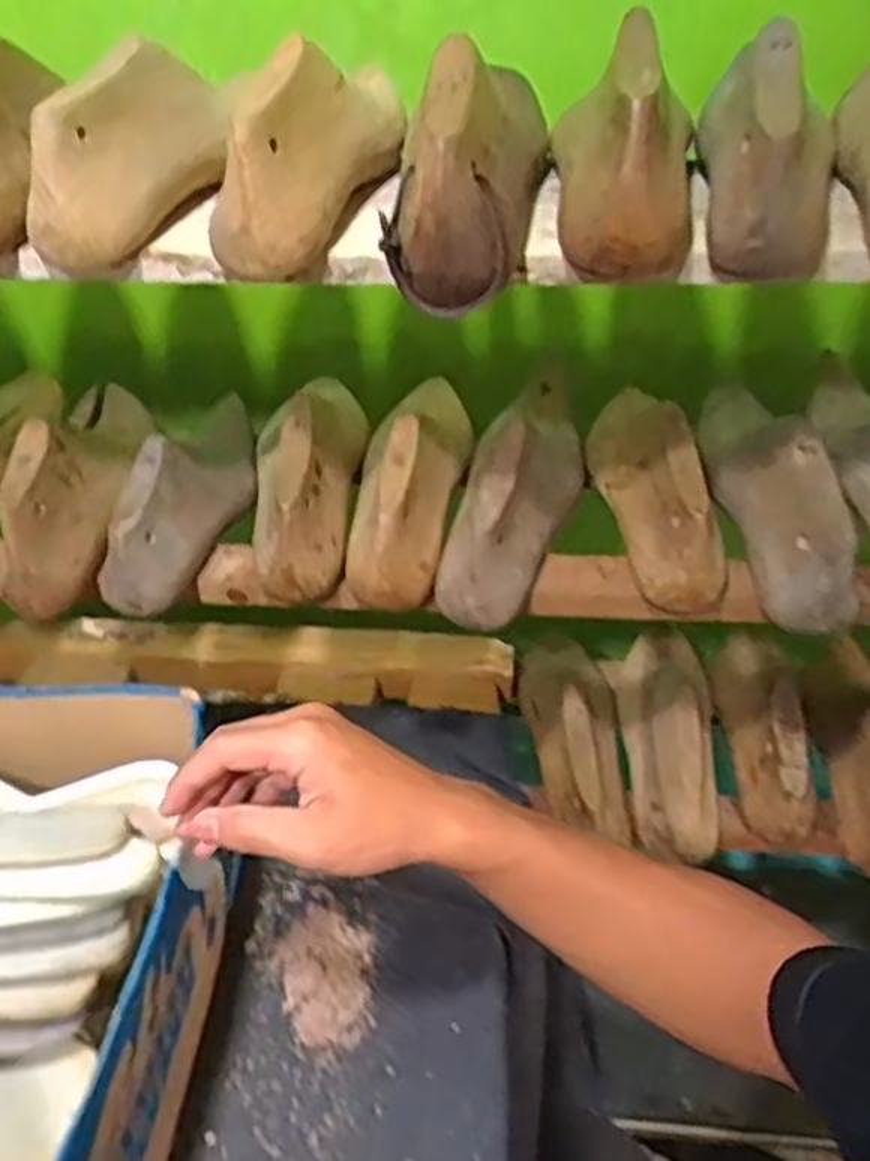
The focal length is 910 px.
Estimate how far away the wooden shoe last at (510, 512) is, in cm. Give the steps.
Opposite edges: (565, 379), (446, 618)
Physical span ≈ 17.6 cm
Span in pixels = sqrt((565 - 446)^2 + (618 - 379)^2) = 267 px
Depth = focal length * physical span / span in pixels = 910 * 17.6 / 267 = 60.0 cm
